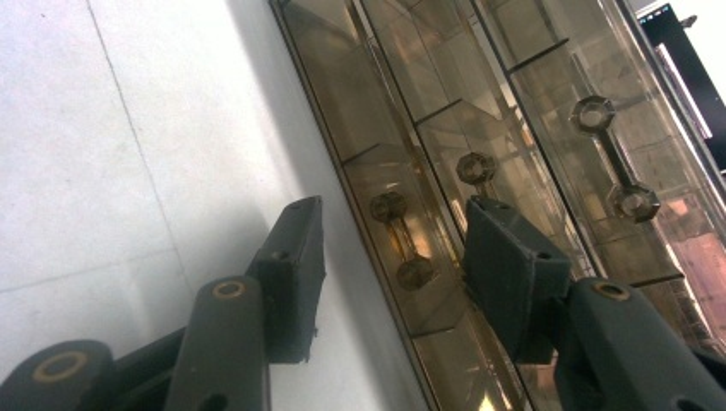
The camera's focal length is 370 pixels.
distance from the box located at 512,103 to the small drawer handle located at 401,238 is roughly 58 millimetres
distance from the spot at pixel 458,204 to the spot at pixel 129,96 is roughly 98 millimetres
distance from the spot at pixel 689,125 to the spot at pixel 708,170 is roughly 12 millimetres
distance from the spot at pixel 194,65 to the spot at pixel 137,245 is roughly 59 millimetres
